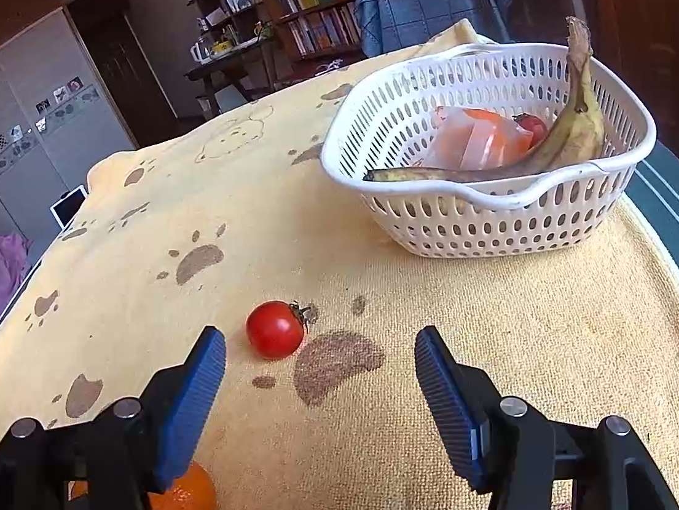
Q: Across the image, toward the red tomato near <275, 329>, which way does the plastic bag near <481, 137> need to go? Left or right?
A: left
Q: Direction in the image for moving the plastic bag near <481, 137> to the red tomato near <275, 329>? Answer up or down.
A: down
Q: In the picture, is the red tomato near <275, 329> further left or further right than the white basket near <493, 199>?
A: left
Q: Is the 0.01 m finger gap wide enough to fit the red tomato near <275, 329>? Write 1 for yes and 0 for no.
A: 0
